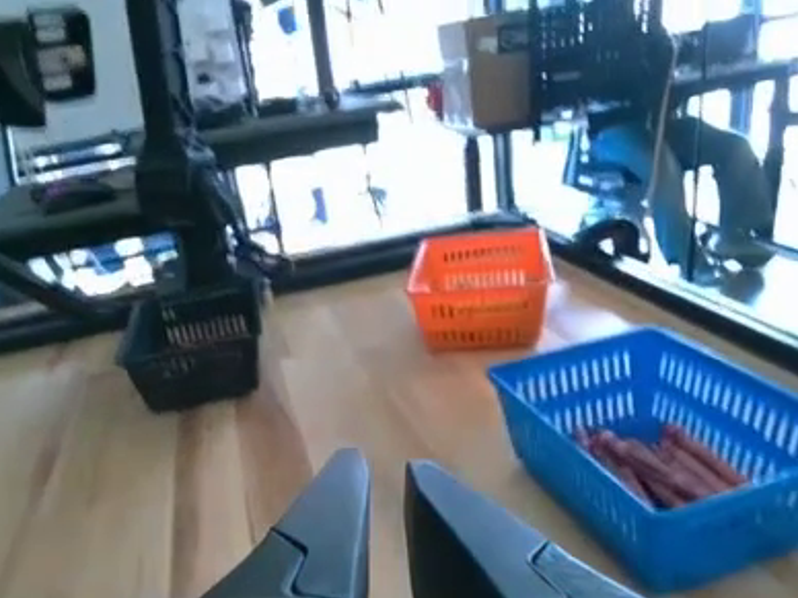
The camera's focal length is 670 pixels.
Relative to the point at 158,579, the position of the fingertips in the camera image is higher.
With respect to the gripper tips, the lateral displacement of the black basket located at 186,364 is 0.126 m left.
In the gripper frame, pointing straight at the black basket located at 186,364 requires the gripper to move down.
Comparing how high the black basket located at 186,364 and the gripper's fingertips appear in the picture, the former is higher.
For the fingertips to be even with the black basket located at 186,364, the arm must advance 0.376 m.
